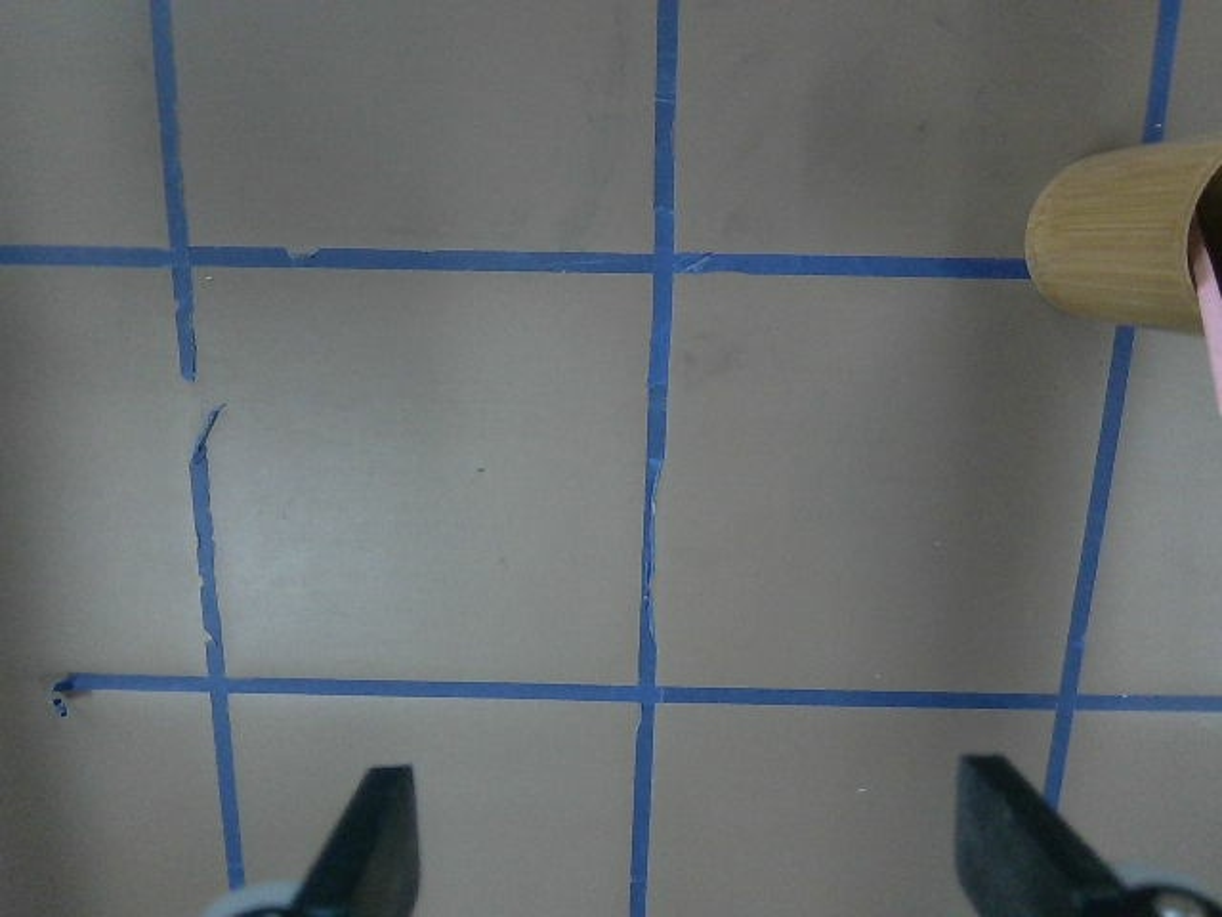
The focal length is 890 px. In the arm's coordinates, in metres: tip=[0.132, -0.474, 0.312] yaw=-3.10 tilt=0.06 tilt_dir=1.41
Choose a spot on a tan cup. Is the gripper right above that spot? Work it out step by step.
Tan cup: at (1110, 220)
Going straight down, the gripper lands at: (646, 464)
Offset right in the image ≈ 0.193 m
Offset up in the image ≈ 0.114 m
Image right, in the arm's axes = (cos(yaw), sin(yaw)) = (cos(-3.10), sin(-3.10)) = (-0.999, -0.042)
Image up, in the arm's axes = (-sin(yaw), cos(yaw)) = (0.042, -0.999)
Move = offset right × image right + offset up × image up = 0.193 × (-0.999, -0.042) + 0.114 × (0.042, -0.999) = (-0.188, -0.122) m
New position = tip + move = (0.132, -0.474) + (-0.188, -0.122) = (-0.056, -0.596) m
Distance to move = √((-0.188)² + (-0.122)²) = 0.224 m
Lined up (within 0.02 m)? 0.224 ≥ 0.02, so no
